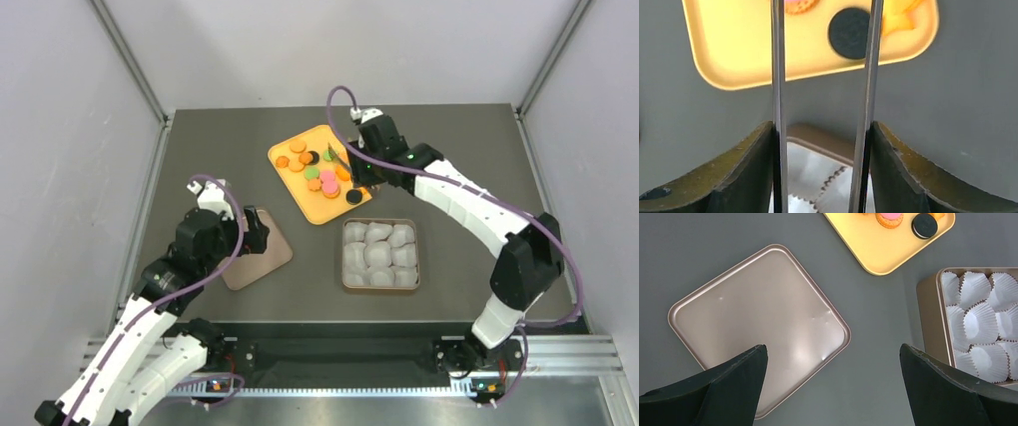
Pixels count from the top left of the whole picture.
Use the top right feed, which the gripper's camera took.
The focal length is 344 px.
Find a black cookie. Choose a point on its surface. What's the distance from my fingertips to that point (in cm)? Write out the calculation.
Where the fingertips would meet: at (822, 127), depth ≈ 14.9 cm
Black cookie: at (851, 33), depth ≈ 29.9 cm
Forward = object depth − fingertip depth = 29.9 − 14.9 = 15.0 cm
Right of the fingertips ≈ 2.2 cm
Down from the fingertips ≈ -6.1 cm
Distance = √(forward² + right² + down²) = √(15.0² + 2.2² + (-6.1)²) = 16.3 cm
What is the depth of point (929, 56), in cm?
30.8
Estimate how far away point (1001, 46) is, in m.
0.302
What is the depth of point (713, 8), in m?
0.318
